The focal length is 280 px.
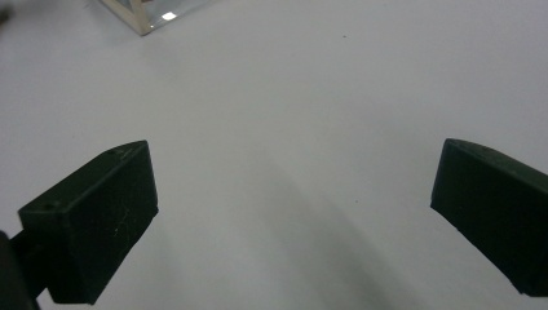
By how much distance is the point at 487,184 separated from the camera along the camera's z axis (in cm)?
7.1

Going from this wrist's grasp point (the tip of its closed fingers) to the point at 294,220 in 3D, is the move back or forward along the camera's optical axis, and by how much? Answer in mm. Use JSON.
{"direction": "forward", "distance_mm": 40}

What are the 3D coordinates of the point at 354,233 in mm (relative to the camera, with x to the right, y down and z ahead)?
(42, 40, 144)

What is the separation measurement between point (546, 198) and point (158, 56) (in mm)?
276

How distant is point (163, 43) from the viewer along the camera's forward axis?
0.270 meters

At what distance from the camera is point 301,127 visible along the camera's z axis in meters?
0.188

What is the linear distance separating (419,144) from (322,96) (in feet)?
0.236

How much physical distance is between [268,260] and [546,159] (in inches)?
6.33

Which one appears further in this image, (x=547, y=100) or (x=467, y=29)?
(x=467, y=29)

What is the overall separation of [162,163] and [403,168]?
5.94 inches

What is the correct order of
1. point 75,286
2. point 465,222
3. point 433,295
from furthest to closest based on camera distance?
point 433,295 → point 465,222 → point 75,286

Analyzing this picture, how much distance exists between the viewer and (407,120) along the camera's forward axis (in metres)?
0.180

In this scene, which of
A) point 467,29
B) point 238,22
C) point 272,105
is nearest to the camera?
point 272,105

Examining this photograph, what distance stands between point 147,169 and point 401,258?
0.120 metres

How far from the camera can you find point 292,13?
0.887 feet

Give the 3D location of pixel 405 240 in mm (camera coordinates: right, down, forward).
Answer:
(65, 43, 138)

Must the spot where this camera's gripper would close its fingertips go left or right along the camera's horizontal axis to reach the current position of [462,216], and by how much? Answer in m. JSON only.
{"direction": "right", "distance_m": 0.045}

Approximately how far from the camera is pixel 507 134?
0.541ft

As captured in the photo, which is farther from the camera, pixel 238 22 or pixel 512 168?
pixel 238 22

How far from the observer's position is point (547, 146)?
0.516ft

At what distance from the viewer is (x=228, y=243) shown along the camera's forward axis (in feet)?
0.491

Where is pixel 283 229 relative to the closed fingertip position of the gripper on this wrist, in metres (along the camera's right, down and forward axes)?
(-0.003, 0.033, 0.038)

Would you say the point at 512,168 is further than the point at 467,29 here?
No

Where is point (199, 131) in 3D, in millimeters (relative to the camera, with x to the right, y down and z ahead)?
(-52, -17, 199)

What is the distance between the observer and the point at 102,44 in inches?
11.16

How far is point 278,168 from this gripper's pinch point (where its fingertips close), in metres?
0.060

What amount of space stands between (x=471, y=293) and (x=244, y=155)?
13.5cm
